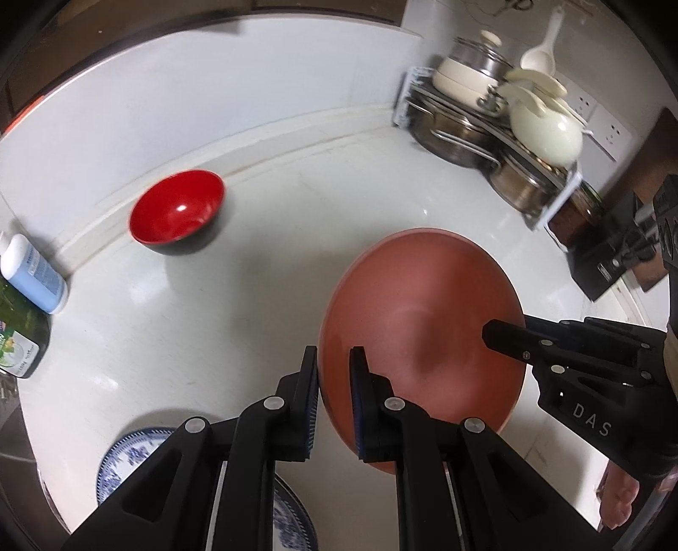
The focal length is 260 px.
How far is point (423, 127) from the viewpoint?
1.457 ft

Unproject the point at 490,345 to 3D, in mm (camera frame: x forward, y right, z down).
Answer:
(128, 88, 33)

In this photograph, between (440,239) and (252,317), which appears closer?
(440,239)

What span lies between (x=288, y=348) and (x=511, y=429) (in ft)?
0.88

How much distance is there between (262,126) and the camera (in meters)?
0.34

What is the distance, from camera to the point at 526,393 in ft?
0.78

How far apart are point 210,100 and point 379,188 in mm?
282

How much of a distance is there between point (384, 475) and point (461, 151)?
547 millimetres

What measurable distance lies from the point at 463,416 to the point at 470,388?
1.8 centimetres

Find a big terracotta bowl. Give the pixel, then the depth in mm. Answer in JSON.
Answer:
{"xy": [423, 313], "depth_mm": 151}

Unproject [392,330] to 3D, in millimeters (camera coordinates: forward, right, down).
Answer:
(147, 33, 25)

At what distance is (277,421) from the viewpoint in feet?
0.23

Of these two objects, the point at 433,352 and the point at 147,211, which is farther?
the point at 147,211

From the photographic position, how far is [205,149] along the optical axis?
0.30 m

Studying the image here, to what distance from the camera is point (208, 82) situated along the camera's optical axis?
0.22m

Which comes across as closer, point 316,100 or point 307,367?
point 307,367

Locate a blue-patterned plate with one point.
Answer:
(123, 454)

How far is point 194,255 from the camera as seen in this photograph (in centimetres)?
27.8

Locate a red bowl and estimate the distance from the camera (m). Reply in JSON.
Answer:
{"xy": [178, 209], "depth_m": 0.278}

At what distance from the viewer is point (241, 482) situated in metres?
0.04
